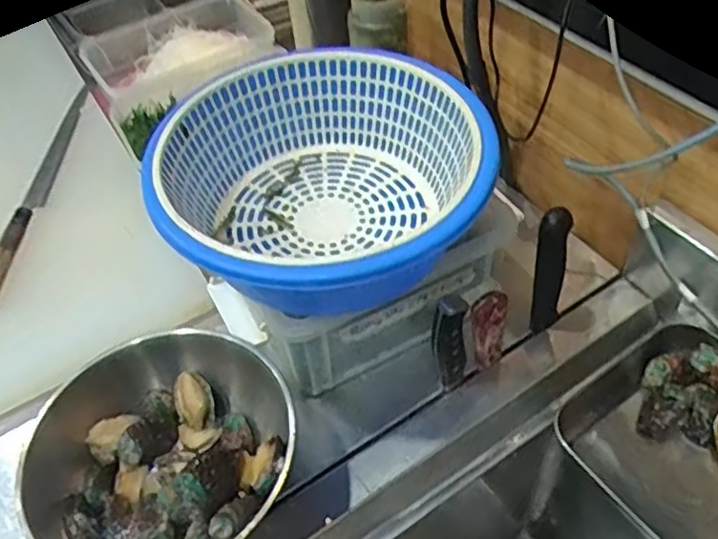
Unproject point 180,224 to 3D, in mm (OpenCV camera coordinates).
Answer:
(-127, -32, 484)

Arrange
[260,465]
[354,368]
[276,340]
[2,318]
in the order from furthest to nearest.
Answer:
[2,318], [354,368], [276,340], [260,465]

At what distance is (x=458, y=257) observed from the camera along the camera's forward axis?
0.615 m

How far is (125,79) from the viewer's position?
3.451ft

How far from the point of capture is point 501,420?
24.87 inches

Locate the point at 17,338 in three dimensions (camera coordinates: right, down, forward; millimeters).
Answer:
(-414, 84, 822)

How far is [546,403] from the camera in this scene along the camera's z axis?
64.2 centimetres

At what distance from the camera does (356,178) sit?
66.5 cm

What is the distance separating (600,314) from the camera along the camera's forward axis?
69.8 centimetres

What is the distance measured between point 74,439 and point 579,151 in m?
0.585

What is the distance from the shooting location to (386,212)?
63.2 centimetres

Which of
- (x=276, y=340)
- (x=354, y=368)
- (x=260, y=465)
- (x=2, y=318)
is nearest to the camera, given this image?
(x=260, y=465)

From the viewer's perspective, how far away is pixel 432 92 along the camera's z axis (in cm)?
62.0

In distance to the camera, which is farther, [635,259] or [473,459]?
[635,259]

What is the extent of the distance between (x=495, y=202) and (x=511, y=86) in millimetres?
191

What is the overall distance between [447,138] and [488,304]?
6.15 inches

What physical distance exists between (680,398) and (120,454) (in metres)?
0.503

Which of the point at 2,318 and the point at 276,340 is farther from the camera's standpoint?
the point at 2,318

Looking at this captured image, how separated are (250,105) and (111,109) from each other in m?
0.353

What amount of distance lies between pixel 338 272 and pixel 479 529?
17.93 inches

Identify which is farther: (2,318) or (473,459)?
(2,318)

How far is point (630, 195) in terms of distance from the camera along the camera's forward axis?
643 millimetres

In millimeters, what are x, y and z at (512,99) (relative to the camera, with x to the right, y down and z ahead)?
(174, -193, 773)
